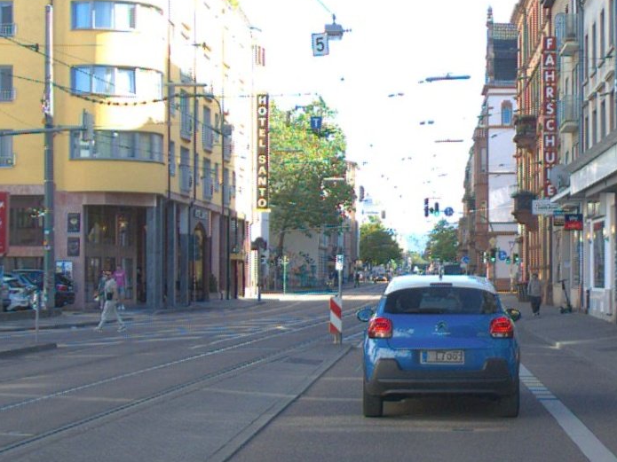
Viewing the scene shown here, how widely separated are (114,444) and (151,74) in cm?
5388

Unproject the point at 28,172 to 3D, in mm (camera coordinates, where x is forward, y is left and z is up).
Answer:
(65053, 12201, 2451)

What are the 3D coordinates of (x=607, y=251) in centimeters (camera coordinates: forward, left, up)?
(4432, -937, -62)

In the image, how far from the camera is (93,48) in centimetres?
6457

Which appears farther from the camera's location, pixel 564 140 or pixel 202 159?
pixel 202 159

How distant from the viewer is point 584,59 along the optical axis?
168 feet

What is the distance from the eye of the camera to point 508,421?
1489 centimetres

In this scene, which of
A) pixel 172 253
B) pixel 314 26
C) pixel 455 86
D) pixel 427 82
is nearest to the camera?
pixel 314 26

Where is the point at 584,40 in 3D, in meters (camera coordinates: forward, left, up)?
(51.21, -9.97, 6.59)

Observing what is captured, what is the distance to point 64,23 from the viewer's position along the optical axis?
214 feet

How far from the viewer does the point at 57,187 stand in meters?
64.8

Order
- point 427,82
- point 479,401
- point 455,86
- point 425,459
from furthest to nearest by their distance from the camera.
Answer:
point 455,86
point 427,82
point 479,401
point 425,459

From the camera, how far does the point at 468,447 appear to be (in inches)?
497

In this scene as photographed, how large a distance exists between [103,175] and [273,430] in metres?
51.0

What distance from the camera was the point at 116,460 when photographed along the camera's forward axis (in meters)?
11.7

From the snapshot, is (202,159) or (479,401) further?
(202,159)

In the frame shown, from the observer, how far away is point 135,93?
65.0 metres

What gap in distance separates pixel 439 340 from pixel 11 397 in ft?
24.8

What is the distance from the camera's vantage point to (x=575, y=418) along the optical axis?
15.3m

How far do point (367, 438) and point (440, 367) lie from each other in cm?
144

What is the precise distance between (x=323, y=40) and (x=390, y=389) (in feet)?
42.1

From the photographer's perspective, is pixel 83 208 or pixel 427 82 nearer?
pixel 427 82

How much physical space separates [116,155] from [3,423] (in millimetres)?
48734
